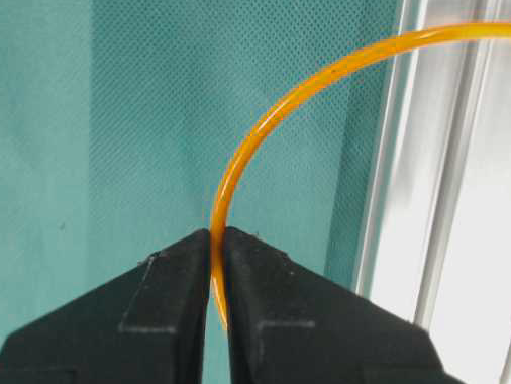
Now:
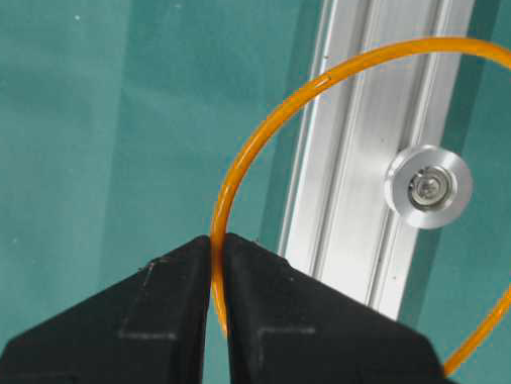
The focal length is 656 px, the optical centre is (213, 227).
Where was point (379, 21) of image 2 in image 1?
out of view
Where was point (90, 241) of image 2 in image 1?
[78, 43]
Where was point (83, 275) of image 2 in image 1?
[72, 106]
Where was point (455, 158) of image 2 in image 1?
out of view
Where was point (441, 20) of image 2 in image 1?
out of view
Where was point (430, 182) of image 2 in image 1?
out of view
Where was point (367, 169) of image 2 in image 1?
out of view
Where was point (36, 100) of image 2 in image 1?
out of view
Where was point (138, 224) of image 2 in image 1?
[155, 8]
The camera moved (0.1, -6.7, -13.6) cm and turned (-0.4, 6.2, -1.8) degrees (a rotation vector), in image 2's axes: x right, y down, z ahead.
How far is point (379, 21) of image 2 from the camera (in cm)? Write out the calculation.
Match in image 1: out of view, so can't triangulate
Depth ≈ 27.4 cm
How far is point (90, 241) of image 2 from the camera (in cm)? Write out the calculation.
Match in image 1: (78, 43)
Lens distortion: small
Without the rotation = (78, 43) rotated by (0.4, -6.2, 1.8) degrees = (8, 27)
Shift in y = 27 - 241 = -214 px
Pixels from centre = 27 - 227 = -200 px
Depth = (focal length * move down - pixels from centre * move ahead) / shift = (656 * (-6.7) - (-200) * (-13.6)) / (-214) = (-4395.2 - 2720) / (-214) = -7115.2 / (-214) = 33.2 cm
